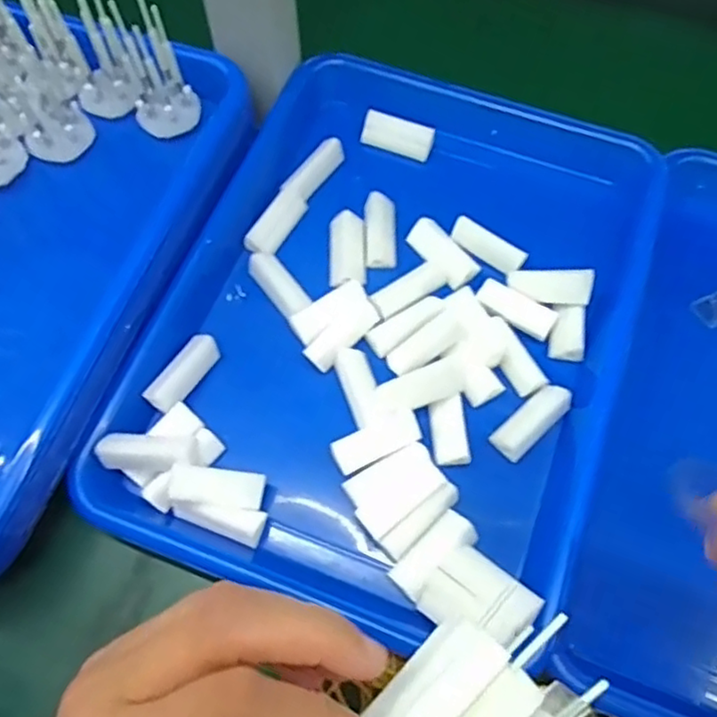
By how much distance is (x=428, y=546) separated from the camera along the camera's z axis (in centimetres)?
31.8

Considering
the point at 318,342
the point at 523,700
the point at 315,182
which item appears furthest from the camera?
the point at 315,182

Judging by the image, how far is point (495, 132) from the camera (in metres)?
0.431

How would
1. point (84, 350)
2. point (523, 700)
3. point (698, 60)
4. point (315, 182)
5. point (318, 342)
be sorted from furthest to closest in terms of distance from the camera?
1. point (698, 60)
2. point (315, 182)
3. point (318, 342)
4. point (84, 350)
5. point (523, 700)

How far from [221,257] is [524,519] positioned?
22.7 cm

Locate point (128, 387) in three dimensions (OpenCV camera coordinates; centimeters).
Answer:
(-12.2, 1.5, 34.6)

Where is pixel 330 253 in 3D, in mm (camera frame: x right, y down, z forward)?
(-17, -64, 397)

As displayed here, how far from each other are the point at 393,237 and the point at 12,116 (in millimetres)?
240

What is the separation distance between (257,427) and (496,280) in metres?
0.163

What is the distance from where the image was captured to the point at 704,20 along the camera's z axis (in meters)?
1.148

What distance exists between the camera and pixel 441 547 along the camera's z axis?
31.6 centimetres

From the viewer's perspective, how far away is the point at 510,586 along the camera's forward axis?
0.297 m

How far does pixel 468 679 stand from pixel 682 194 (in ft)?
1.149

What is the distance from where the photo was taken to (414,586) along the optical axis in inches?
12.17

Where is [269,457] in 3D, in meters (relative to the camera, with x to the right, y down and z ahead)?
(-0.048, 0.054, 0.354)

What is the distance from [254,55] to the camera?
404mm

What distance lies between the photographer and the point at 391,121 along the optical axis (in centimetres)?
42.4

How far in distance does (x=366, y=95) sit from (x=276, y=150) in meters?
0.074

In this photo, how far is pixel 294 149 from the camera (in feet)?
1.386

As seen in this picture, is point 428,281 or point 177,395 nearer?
point 177,395

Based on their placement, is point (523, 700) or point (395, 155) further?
point (395, 155)

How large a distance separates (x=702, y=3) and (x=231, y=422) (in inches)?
47.47

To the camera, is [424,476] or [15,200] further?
[15,200]
